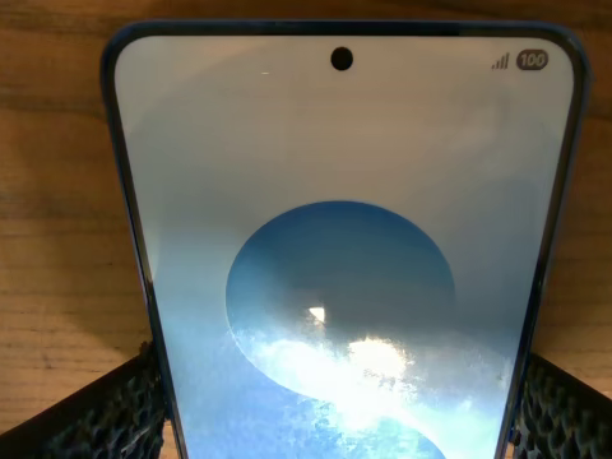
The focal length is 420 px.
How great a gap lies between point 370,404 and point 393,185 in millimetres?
47

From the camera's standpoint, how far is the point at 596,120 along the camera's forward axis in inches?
2.69

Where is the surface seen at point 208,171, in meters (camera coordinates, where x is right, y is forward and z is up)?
(-0.016, 0.069, 0.009)

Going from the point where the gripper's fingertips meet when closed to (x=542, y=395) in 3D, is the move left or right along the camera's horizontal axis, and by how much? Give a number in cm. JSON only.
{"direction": "right", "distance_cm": 4.1}

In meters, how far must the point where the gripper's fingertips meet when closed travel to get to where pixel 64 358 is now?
0.062

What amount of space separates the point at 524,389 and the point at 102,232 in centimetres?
9.4

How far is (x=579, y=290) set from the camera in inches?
3.19

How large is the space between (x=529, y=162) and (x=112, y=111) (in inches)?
2.66

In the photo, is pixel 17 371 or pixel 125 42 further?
pixel 17 371

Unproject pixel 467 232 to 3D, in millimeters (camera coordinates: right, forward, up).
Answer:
(28, 70, -1)

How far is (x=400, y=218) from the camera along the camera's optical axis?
70 mm

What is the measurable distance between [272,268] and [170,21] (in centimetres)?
4.4

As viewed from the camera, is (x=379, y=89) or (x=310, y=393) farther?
(x=310, y=393)

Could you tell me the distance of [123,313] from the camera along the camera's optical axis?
0.302 ft

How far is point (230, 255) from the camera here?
2.94 inches

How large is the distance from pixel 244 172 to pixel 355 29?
0.028 meters

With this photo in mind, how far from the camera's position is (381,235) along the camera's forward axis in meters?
0.071

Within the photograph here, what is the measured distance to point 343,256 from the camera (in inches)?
2.88

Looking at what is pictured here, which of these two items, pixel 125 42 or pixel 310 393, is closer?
pixel 125 42

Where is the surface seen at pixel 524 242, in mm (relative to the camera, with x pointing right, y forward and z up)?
(39, 71, -2)

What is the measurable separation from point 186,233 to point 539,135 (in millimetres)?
61

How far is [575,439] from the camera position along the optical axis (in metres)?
0.070

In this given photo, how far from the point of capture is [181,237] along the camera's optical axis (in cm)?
7.4

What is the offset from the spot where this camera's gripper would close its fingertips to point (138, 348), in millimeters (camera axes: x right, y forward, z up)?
(-44, 1, 7)
